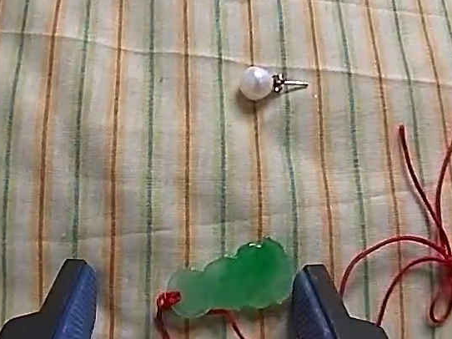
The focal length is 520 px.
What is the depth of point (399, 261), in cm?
12.5
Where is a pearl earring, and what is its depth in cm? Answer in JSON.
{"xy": [261, 83], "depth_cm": 13.4}
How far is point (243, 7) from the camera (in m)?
0.146
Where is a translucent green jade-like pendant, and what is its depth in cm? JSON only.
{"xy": [252, 279], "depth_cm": 12.1}
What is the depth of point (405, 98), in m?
0.139
